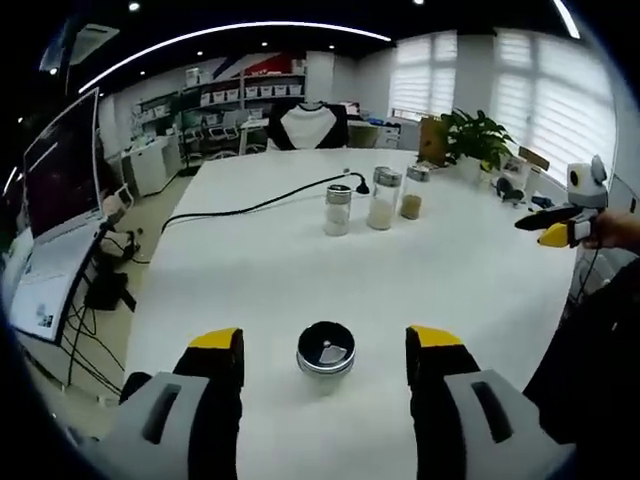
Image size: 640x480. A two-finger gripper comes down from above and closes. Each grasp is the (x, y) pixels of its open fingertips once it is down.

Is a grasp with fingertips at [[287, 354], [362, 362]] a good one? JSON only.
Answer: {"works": true}

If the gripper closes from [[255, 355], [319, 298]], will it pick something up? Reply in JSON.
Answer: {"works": false, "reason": "misses"}

